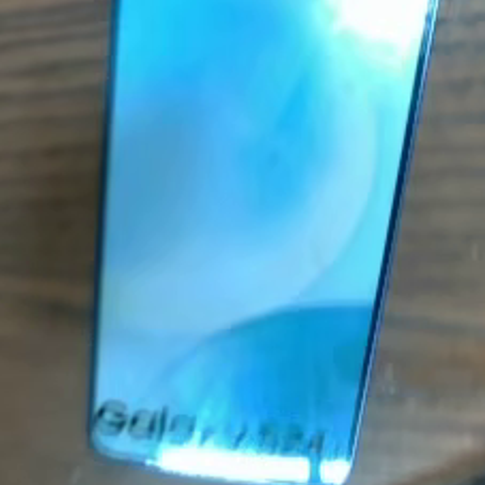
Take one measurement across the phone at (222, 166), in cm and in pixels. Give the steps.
True size ≈ 7.4 cm
Endpoints: (105, 153), (402, 186)
Size in pixels = √((402 - 105)² + (186 - 153)²) = 299 px
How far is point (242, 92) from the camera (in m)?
0.165
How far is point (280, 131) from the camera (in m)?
0.167
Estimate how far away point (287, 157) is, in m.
0.169
